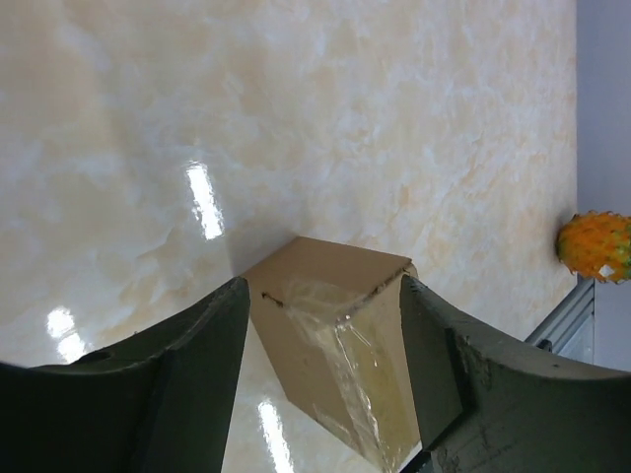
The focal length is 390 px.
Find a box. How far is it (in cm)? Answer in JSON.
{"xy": [325, 314], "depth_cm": 18.7}
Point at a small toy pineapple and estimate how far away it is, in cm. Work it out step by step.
Position in the image: (595, 241)
Edge pixels: (593, 212), (593, 277)
Span in the image = 277 − 212 = 65 px
Physical span ≈ 9.5 cm
Distance = focal length × physical span ÷ span in the image = 390 × 9.5 ÷ 65 = 57.0 cm
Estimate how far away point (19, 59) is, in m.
0.172
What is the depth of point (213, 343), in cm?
10.3
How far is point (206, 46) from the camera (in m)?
0.224
